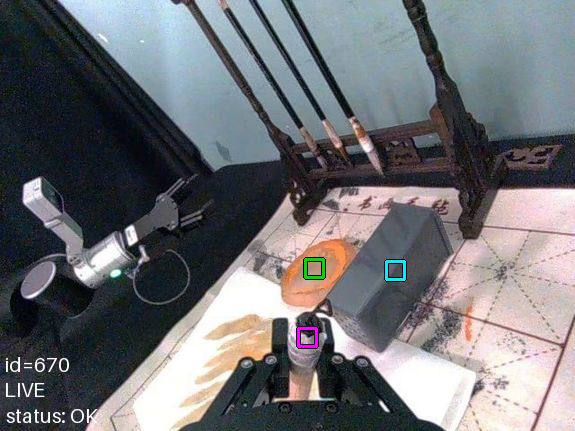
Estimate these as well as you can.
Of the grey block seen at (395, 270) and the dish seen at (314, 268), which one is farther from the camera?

The dish

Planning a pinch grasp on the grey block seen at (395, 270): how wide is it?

70 mm

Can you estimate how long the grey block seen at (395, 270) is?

133 mm

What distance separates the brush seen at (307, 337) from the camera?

132 mm

